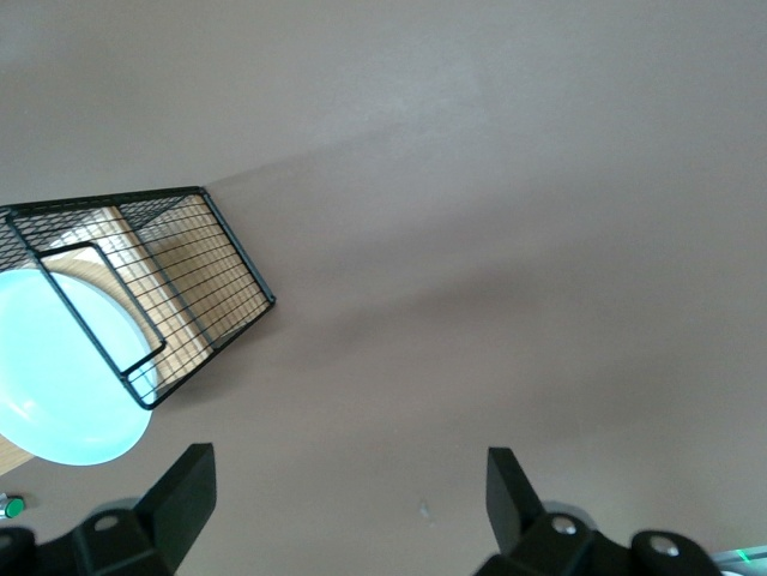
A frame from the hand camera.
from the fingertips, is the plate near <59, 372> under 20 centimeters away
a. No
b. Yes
a. No
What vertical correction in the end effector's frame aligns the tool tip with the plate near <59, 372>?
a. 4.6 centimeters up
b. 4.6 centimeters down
b. 4.6 centimeters down
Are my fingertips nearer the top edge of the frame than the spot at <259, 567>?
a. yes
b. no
a. yes
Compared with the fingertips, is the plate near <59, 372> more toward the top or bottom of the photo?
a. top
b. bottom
a. top
